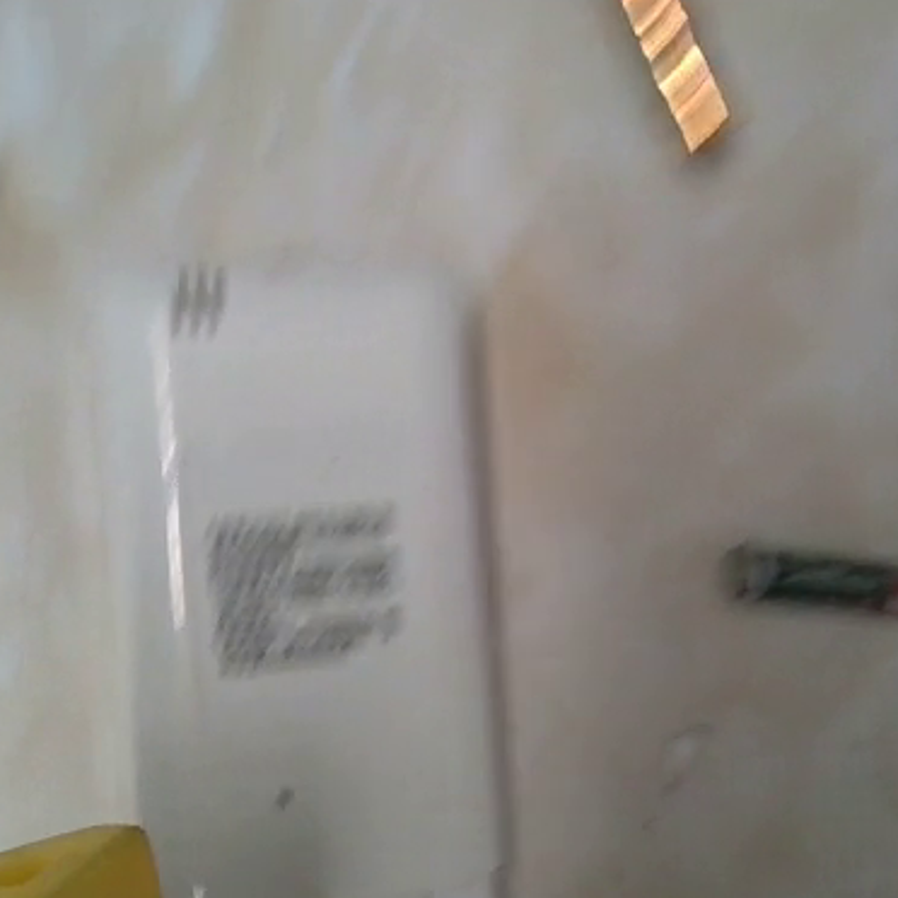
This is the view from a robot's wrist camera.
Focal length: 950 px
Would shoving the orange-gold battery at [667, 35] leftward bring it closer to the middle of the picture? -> Yes
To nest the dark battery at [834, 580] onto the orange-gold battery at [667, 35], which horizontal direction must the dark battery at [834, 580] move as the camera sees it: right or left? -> Left
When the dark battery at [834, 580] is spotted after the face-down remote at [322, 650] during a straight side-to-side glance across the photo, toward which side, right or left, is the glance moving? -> Right
